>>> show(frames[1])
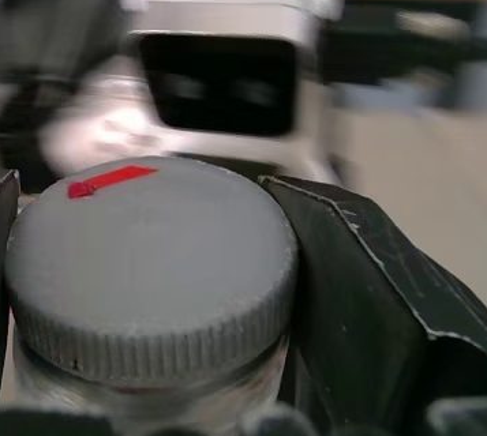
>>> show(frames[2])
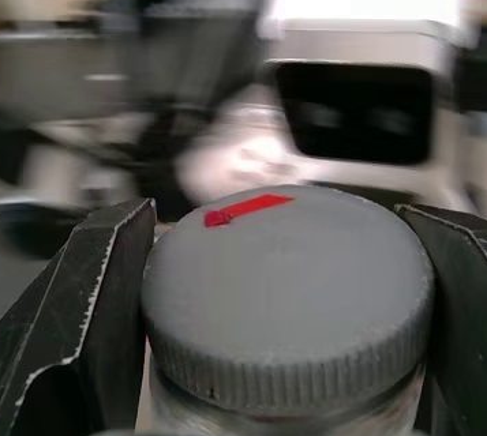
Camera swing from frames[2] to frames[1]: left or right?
right
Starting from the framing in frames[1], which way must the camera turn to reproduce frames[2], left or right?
left
